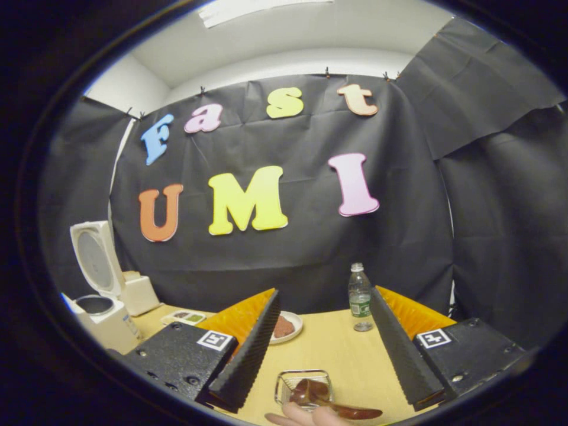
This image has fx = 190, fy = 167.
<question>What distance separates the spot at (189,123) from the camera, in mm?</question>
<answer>881 mm</answer>
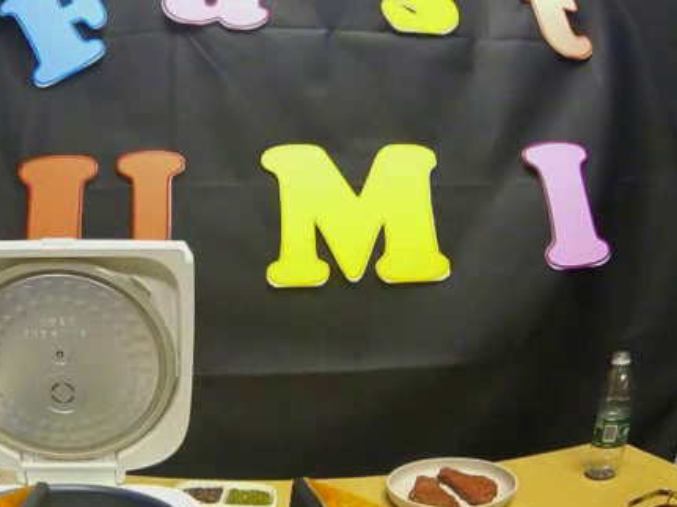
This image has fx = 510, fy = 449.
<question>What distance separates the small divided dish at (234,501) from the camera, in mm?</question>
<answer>615 mm</answer>
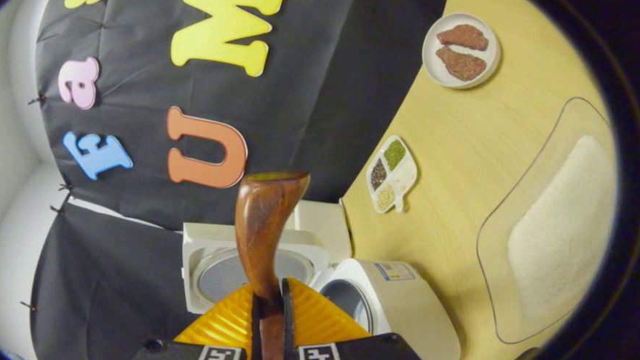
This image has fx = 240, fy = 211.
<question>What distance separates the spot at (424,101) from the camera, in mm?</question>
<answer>473 mm</answer>
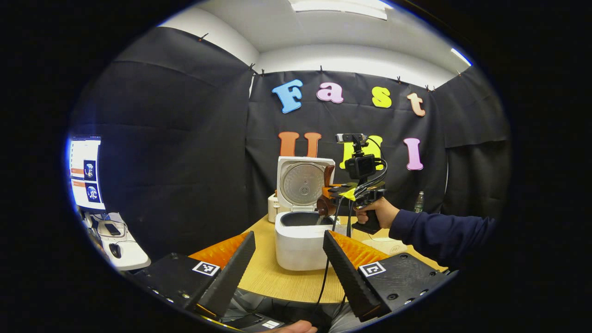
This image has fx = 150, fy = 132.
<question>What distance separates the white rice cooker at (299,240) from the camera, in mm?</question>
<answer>330 mm</answer>
